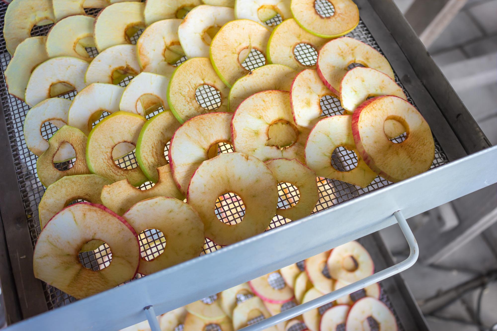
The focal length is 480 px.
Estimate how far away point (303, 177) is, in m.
0.358
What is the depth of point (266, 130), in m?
0.376
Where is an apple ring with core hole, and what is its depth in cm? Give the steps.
Pixel: (70, 244)
Edges: (32, 258), (139, 243)
Size in the image = √((139 − 32)² + (258 − 243)²) = 108 px
True size ≈ 7.3 cm
Distance from the camera = focal length × true size / size in the image = 480 × 7.3 / 108 = 32.4 cm
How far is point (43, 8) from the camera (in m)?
0.436
